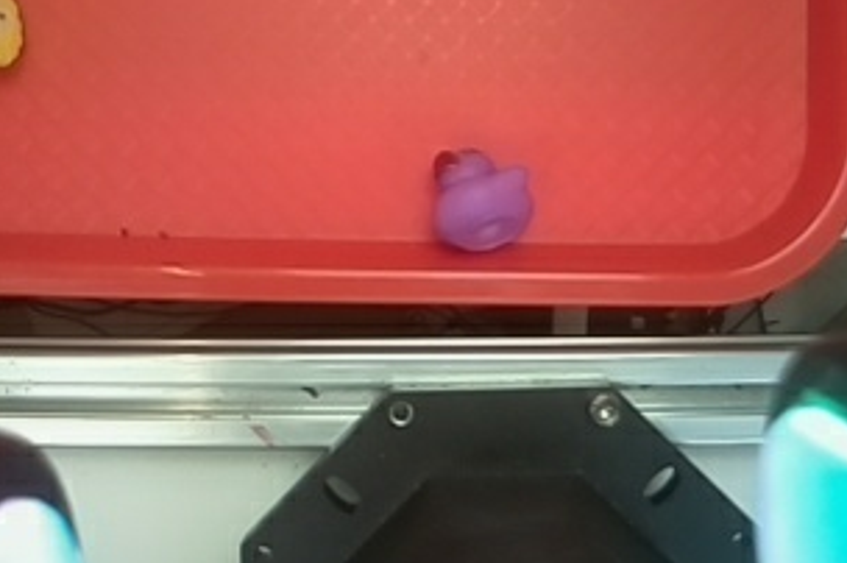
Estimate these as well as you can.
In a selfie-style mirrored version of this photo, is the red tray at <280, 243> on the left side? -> No.
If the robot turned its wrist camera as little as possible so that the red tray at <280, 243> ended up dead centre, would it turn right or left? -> Left.
